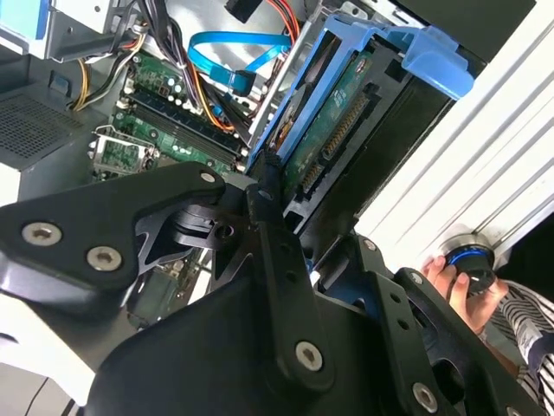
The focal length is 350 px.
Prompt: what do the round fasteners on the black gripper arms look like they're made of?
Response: Silver-coloured metal

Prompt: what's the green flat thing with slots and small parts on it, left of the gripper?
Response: It's a computer circuit board, likely the motherboard.

Prompt: Report the depth value at point (452,275). Measure in centimeters.
Response: 44.8cm

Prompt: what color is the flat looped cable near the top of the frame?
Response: It's bright blue.

